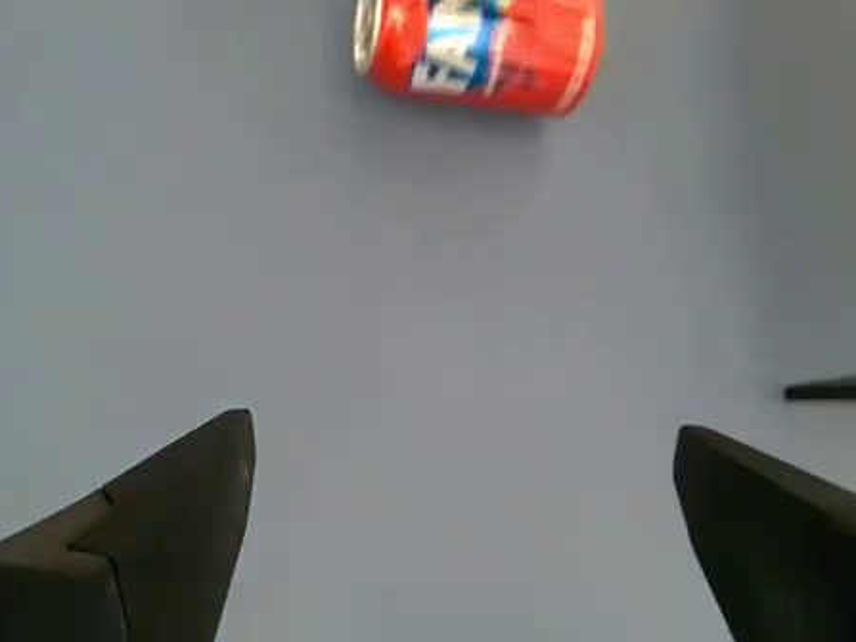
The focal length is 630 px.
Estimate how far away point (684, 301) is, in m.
0.38
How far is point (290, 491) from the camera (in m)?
0.30
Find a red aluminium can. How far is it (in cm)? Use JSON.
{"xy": [485, 54], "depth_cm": 29.2}
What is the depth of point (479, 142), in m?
0.35
